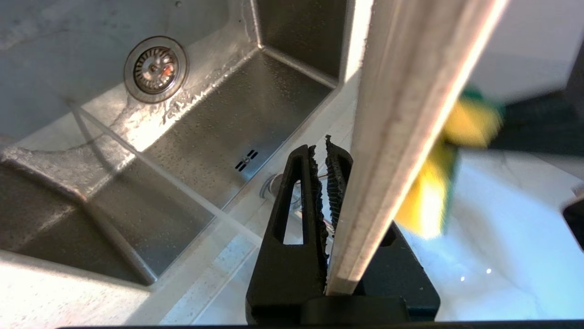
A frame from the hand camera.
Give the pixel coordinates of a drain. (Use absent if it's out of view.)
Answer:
x=156, y=68
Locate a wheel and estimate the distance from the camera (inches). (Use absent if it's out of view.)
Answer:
absent
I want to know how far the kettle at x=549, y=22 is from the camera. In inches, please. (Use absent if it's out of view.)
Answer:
absent
